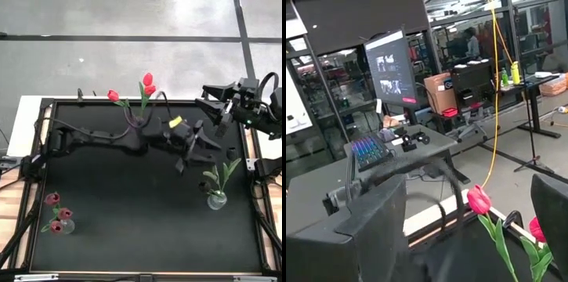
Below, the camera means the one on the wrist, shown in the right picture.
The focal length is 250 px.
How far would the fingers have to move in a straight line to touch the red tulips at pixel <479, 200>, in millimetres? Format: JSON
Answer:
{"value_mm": 337}
